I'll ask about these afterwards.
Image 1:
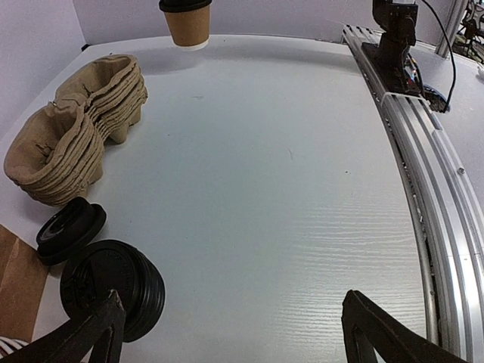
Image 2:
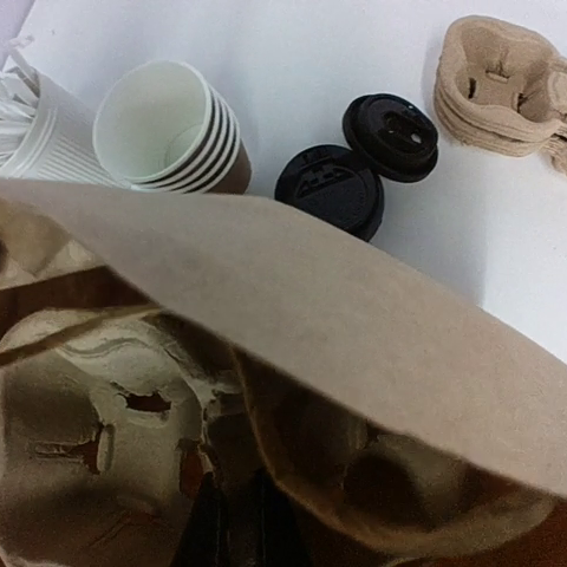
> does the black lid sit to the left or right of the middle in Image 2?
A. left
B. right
B
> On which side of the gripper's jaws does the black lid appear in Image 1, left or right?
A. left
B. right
A
